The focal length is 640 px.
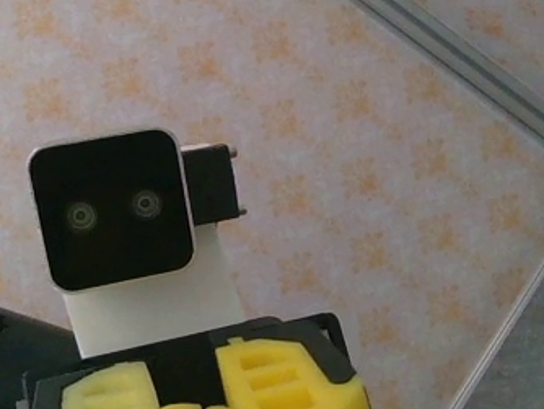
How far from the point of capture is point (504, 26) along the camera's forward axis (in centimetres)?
72.0

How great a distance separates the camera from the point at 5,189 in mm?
714

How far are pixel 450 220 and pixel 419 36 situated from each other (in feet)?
0.764

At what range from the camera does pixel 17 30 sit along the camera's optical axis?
0.710 meters

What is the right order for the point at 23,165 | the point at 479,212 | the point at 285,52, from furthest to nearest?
the point at 479,212, the point at 285,52, the point at 23,165

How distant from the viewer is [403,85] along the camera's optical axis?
0.810 metres

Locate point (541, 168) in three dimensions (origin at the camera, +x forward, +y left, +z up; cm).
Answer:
(85.3, -34.5, 4.6)

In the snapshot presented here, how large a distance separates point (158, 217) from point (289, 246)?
0.617 meters

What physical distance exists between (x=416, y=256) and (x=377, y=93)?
0.689 ft

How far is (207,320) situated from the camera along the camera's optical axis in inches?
7.25

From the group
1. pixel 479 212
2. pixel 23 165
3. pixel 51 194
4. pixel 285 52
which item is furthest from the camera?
pixel 479 212

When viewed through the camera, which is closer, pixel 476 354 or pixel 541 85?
pixel 541 85

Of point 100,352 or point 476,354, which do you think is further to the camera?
point 476,354

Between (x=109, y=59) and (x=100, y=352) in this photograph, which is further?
(x=109, y=59)

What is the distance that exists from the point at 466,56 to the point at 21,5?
0.535 meters

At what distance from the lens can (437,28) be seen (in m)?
0.787

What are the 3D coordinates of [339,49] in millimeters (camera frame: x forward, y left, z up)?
(791, -82, 190)

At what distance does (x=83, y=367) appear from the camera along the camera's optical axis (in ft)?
0.540

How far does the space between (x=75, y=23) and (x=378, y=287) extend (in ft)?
1.602

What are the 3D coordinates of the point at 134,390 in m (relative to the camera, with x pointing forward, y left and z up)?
(0.135, 0.030, -0.040)

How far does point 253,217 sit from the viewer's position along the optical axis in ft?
2.550

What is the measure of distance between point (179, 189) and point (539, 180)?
2.531 feet

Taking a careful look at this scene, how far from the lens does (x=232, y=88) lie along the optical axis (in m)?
0.766
